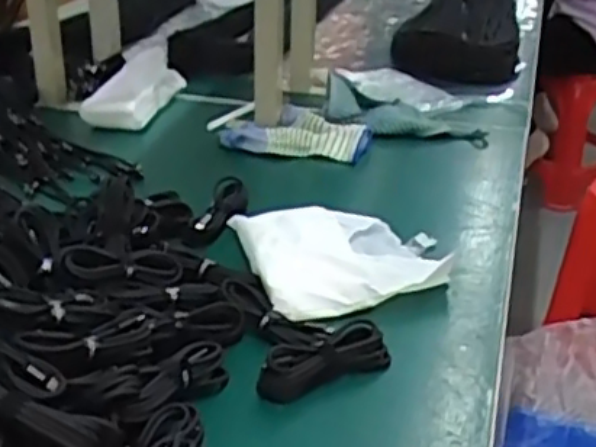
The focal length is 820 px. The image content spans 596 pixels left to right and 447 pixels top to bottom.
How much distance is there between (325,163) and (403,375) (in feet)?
1.42

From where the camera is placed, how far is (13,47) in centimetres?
119.0

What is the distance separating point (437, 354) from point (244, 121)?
52.0 cm

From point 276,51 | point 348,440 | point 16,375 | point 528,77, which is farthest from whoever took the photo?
point 528,77

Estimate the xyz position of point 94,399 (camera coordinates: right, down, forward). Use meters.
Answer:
(-0.122, 0.106, 0.490)

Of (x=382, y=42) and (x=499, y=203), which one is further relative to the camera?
(x=382, y=42)

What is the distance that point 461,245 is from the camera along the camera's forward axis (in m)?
0.88

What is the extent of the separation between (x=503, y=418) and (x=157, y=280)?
36.75 inches

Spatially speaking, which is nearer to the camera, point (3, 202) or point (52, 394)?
point (52, 394)

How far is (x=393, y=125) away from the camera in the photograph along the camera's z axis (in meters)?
1.09

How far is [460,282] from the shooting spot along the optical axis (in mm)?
795

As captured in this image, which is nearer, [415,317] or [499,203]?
[415,317]

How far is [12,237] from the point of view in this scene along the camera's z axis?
0.65 meters

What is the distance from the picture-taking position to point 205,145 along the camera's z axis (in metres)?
1.11

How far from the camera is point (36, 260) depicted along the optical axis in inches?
25.62

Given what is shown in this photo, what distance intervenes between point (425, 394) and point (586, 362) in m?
1.04

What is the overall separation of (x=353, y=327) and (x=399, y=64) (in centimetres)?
68.8

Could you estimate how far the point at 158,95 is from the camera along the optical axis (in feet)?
3.78

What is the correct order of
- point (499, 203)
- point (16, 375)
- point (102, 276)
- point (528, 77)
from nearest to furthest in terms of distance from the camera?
1. point (16, 375)
2. point (102, 276)
3. point (499, 203)
4. point (528, 77)

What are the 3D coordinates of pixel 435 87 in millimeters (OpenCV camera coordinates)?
(204, -201, 1229)

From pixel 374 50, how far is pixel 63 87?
1.752ft

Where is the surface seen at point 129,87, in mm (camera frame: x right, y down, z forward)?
(-221, -178, 1075)

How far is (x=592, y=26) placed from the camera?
6.898ft
